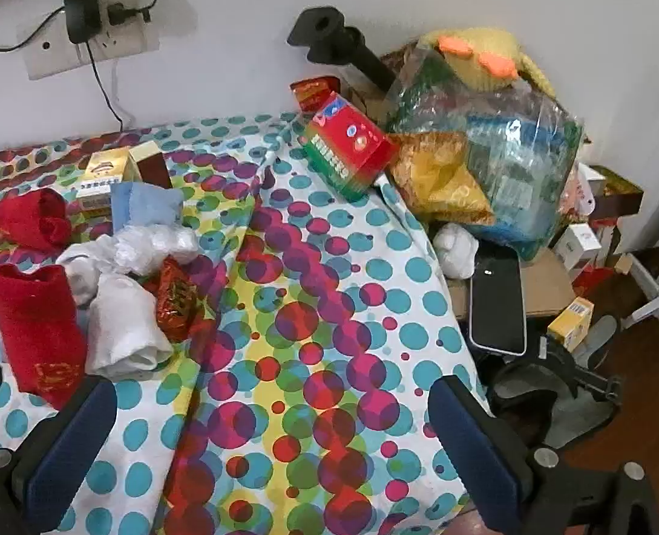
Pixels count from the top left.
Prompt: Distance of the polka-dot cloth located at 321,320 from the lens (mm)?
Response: Around 288 mm.

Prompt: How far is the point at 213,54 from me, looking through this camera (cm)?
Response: The point at 213,54 sits about 40.0 cm away.

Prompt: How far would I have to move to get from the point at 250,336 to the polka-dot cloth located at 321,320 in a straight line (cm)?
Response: About 5.6 cm apart.

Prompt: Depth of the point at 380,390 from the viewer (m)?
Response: Depth: 0.255 m.

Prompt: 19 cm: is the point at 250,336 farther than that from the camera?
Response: yep

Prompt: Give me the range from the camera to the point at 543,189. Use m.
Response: It's 0.384 m away.

